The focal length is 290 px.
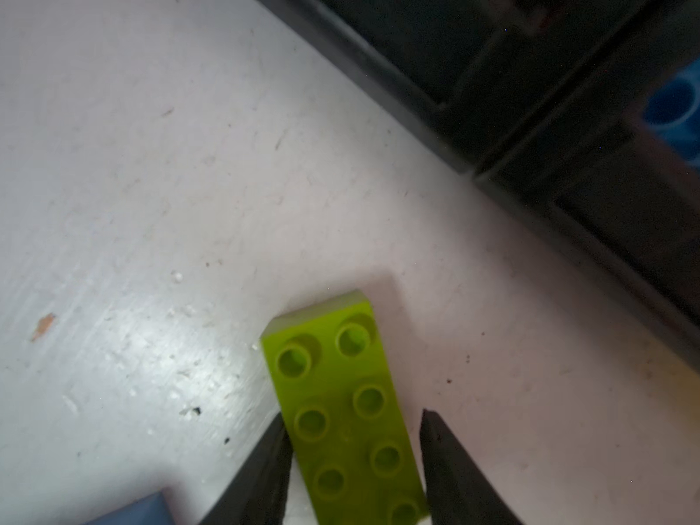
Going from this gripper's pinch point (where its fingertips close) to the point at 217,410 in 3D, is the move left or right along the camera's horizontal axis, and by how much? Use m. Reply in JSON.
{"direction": "left", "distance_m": 0.043}

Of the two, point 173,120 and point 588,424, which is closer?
point 173,120

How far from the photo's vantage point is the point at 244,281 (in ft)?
0.314

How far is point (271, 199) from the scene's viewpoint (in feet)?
0.312

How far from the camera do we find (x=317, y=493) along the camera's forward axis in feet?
0.265

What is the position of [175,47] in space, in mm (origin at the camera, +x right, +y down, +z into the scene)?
(-53, -62, 90)

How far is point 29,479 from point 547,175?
167mm

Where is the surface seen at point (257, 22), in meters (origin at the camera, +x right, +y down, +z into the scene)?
(-0.029, -0.070, 0.092)

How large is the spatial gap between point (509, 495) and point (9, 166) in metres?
0.195

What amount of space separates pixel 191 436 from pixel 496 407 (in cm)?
10.6

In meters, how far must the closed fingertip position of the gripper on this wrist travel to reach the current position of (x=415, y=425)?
0.026

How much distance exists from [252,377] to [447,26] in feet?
0.335

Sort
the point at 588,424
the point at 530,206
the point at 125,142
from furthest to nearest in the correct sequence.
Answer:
the point at 588,424 → the point at 125,142 → the point at 530,206

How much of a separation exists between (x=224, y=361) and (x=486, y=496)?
0.079 metres

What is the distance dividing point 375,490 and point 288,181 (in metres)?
0.090

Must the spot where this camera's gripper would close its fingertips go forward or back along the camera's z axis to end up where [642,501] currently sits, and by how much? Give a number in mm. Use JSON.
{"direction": "forward", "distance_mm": 21}

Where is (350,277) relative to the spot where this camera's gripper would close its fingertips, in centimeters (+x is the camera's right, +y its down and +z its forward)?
(0.0, -4.5, 0.5)

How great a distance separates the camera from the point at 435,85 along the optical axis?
0.208ft

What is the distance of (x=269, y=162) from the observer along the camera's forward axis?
9.5 centimetres

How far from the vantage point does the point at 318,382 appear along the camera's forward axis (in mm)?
81

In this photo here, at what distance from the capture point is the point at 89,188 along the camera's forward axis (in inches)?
3.54

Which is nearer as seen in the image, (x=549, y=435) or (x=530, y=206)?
(x=530, y=206)

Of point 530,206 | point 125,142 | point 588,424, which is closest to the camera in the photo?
point 530,206

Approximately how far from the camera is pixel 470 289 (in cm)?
10.4

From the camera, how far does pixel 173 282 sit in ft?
0.307

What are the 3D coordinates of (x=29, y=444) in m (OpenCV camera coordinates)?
(-0.100, 0.053, 0.092)
